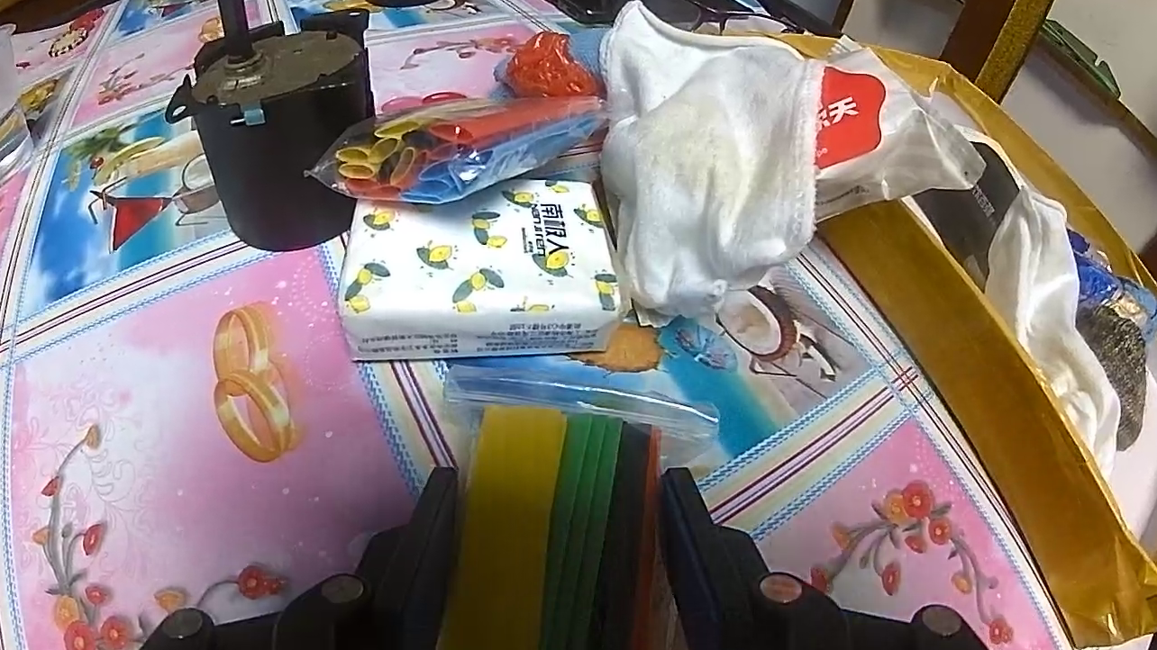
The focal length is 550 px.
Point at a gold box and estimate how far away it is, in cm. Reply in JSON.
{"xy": [1006, 379], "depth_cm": 13.9}
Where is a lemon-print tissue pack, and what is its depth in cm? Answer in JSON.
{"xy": [484, 280], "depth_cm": 13.9}
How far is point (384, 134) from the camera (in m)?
0.134
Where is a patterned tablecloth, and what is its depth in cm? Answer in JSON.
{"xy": [114, 379], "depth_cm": 13.1}
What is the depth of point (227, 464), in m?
0.124
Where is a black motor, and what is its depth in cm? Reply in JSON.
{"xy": [281, 140], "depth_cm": 13.5}
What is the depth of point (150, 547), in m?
0.106
